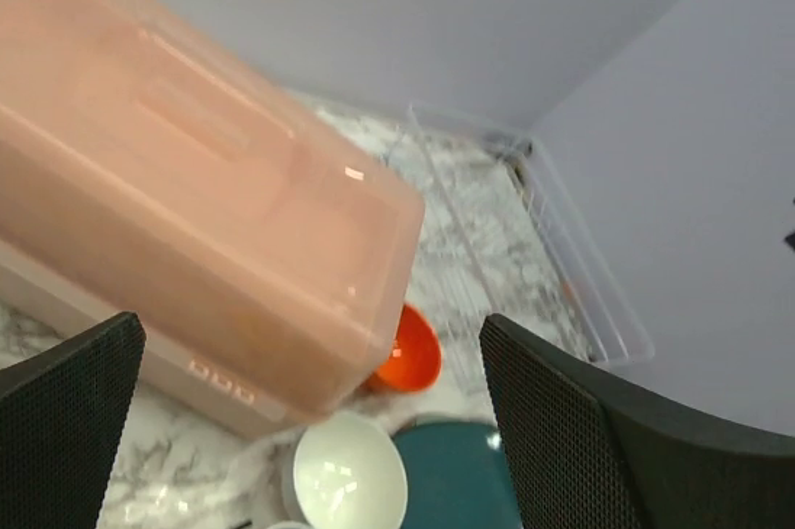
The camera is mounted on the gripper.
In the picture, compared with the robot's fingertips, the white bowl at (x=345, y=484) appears lower.
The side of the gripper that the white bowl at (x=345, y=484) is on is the right.
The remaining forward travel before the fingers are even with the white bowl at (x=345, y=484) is 9.6 centimeters.
